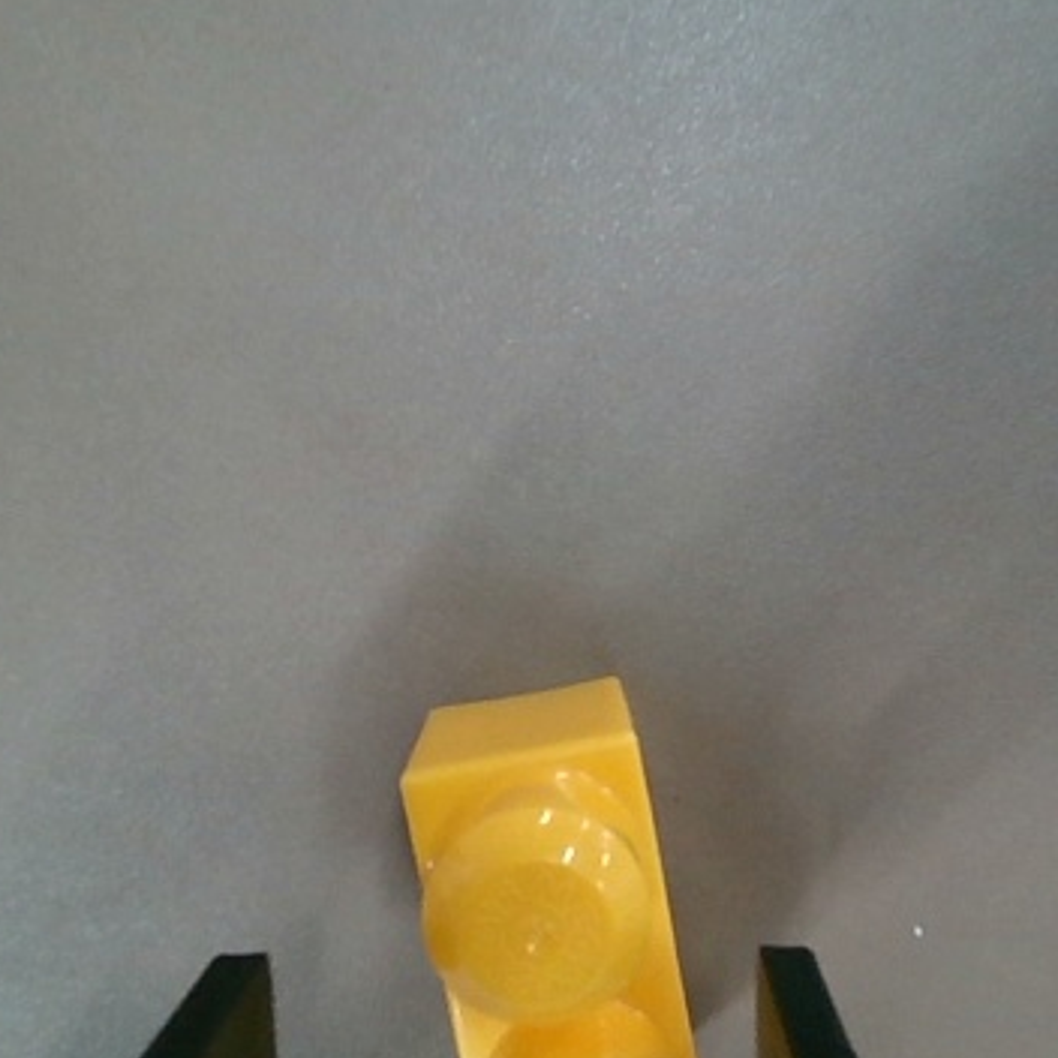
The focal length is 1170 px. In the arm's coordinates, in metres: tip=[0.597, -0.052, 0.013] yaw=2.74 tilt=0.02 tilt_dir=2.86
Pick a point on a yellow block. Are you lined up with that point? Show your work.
Yellow block: pixel (545, 1002)
Spot straight below the gripper: (516, 1000)
Gap right in the image ≈ 0.005 m
Gap up in the image ≈ 0.012 m
Image right, in the arm's axes = (cos(yaw), sin(yaw)) = (cos(2.74), sin(2.74)) = (-0.920, 0.391)
Image up, in the arm's axes = (-sin(yaw), cos(yaw)) = (-0.391, -0.920)
Move = gap right × image right + gap up × image up = 0.005 × (-0.920, 0.391) + 0.012 × (-0.391, -0.920) = (-0.009, -0.009) m
New position = tip + move = (0.597, -0.052) + (-0.009, -0.009) = (0.588, -0.061) m
Distance to move = √((-0.009)² + (-0.009)²) = 0.013 m
Lined up (within 0.02 m)? 0.013 < 0.02, so yes
